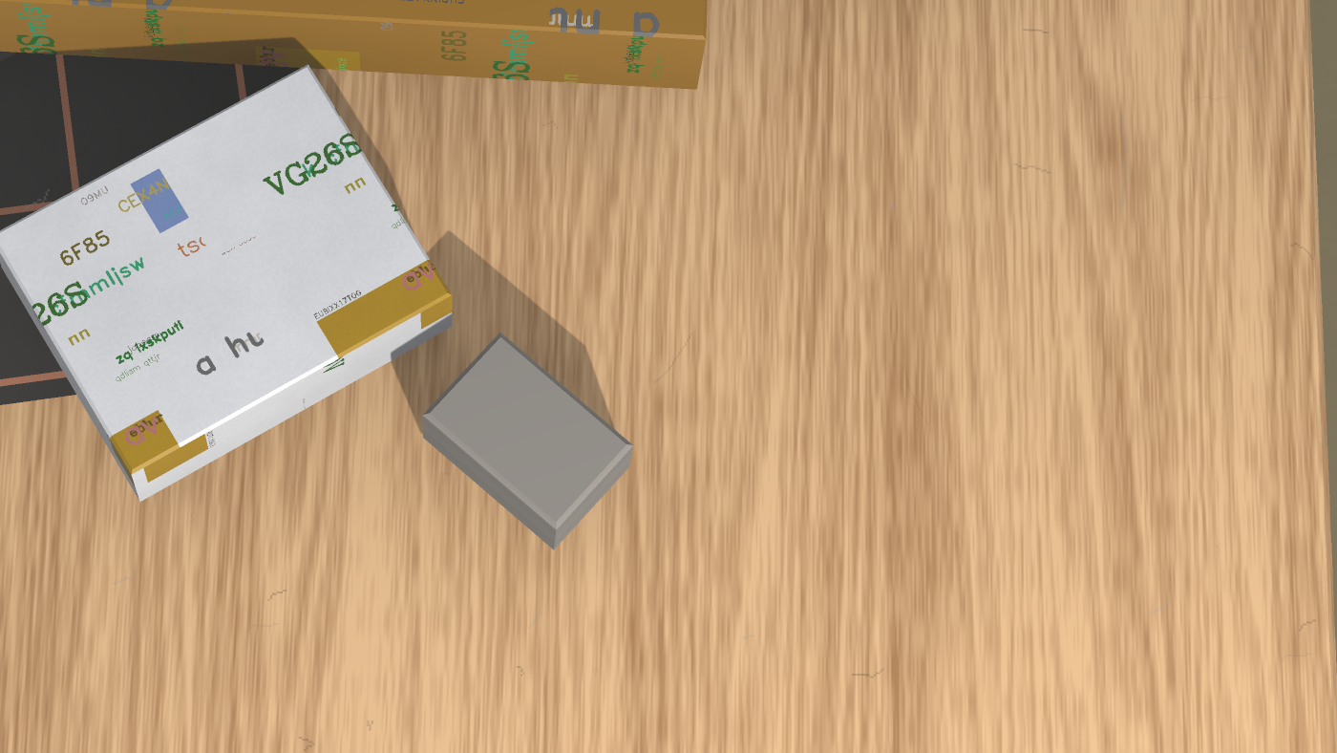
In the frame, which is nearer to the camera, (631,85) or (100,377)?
(100,377)

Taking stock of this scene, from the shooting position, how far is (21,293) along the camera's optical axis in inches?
33.87

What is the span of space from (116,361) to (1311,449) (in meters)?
0.30

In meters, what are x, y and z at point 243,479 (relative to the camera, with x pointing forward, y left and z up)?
(0.867, 0.104, -0.025)

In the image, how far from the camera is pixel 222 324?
85.0cm

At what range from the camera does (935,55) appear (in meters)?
0.91

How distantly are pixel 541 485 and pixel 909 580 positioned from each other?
0.313 ft

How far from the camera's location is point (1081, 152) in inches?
35.65

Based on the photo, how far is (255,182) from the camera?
2.824 ft

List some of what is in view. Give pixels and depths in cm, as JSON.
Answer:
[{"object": "box", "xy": [224, 281], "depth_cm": 85.3}]

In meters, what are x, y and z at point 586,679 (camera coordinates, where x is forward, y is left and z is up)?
(0.858, 0.020, -0.073)

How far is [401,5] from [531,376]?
3.83 inches

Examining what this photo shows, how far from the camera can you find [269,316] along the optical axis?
0.85 m

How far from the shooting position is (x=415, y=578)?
863 millimetres

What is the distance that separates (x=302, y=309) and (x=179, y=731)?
4.15 inches

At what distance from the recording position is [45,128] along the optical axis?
89.0cm
